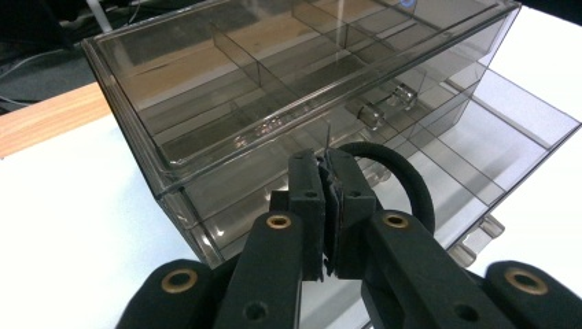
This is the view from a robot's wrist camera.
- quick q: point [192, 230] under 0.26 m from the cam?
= yes
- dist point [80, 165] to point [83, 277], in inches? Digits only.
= 3.9
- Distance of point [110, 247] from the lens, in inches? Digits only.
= 8.0
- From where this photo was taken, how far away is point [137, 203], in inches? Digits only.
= 8.7
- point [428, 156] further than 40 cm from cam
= no
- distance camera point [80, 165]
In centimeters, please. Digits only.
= 24.5
